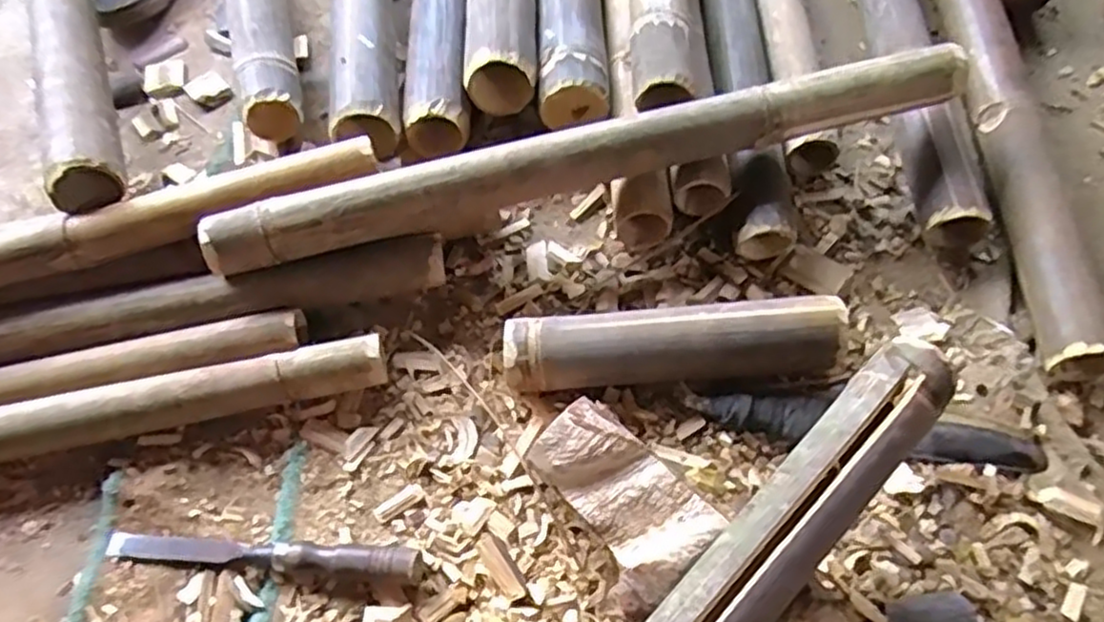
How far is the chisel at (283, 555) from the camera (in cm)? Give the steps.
Endpoints: (107, 547), (421, 565)
Physical span ≈ 23.4 cm
Span in the image = √((421 − 107)² + (565 − 547)²) = 315 px
Focal length ≈ 710 px
Distance = focal length × physical span ÷ span in the image = 710 × 23.4 ÷ 315 = 52.7 cm
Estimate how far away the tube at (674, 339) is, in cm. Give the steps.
Endpoints: (502, 356), (842, 332)
Physical span ≈ 27.8 cm
Span in the image = √((842 − 502)² + (356 − 332)²) = 341 px
Distance = focal length × physical span ÷ span in the image = 710 × 27.8 ÷ 341 = 57.9 cm
